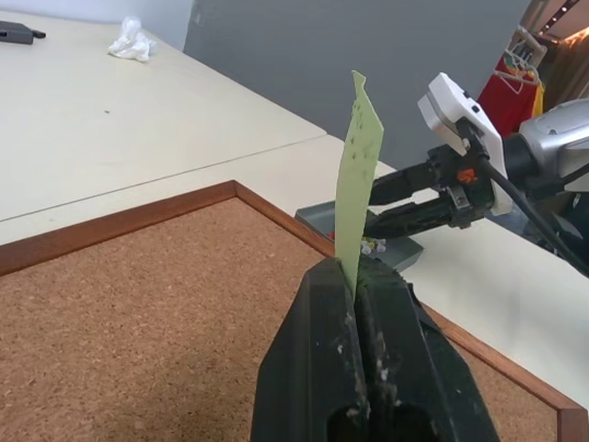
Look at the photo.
Nearer to camera: pixel (x=494, y=387), or pixel (x=43, y=330)? Answer: Pixel (x=43, y=330)
What is the depth value of pixel (x=85, y=363)? Answer: 172 mm
Depth-wise, which is further back, pixel (x=305, y=223) or pixel (x=436, y=242)? Answer: Pixel (x=436, y=242)
Depth of pixel (x=57, y=269) from the viewer? Answer: 210 mm
